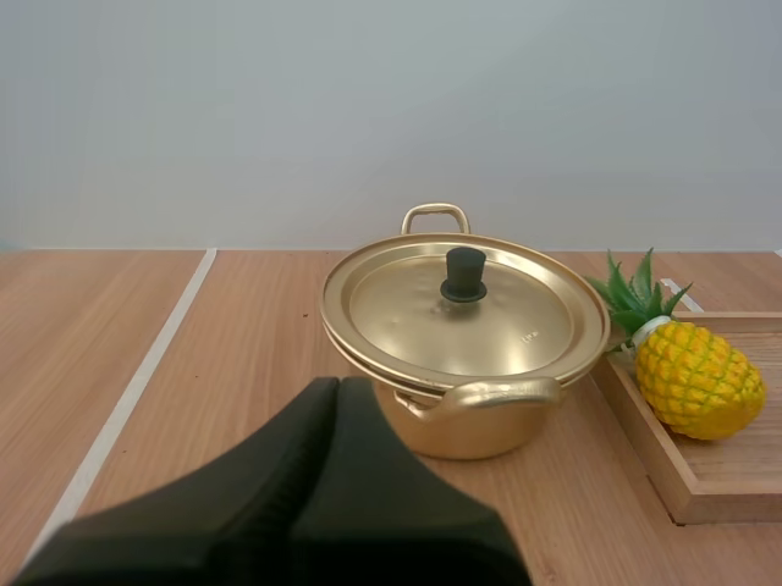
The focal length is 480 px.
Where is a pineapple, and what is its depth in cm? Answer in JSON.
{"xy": [701, 387], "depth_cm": 25.1}
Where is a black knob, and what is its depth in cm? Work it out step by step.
Location: (462, 287)
Edge pixels: (463, 247), (463, 302)
Span in the image = 302 - 247 = 55 px
Actual span ≈ 3.3 cm
Depth = focal length × actual span / span in the image = 480 × 3.3 / 55 = 28.8 cm
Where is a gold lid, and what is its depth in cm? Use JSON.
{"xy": [539, 324], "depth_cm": 27.3}
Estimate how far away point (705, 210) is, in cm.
48.9
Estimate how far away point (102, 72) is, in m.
0.388
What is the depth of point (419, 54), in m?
0.396
